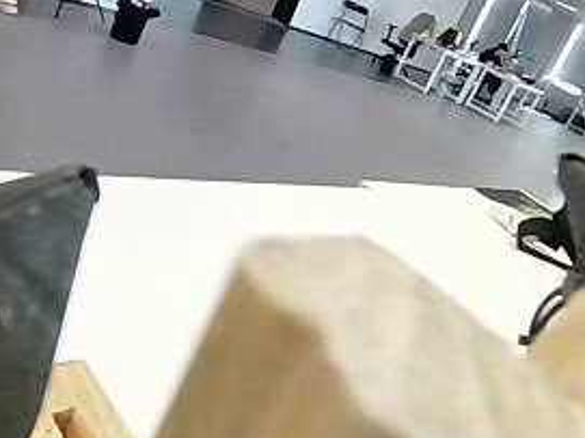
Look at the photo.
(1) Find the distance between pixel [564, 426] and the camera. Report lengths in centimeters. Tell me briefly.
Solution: The distance from the camera to pixel [564, 426] is 6.7 cm.
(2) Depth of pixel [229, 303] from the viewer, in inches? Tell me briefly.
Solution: The camera sees pixel [229, 303] at a depth of 3.2 in.
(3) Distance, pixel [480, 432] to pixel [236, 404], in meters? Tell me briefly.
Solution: The Euclidean distance from pixel [480, 432] to pixel [236, 404] measures 0.027 m.
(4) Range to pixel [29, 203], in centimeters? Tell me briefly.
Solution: From the lens, pixel [29, 203] is about 8.0 cm away.
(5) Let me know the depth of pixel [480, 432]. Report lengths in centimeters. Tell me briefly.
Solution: The range from the camera to pixel [480, 432] is 6.3 cm.
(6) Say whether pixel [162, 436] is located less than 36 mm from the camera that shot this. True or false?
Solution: False.
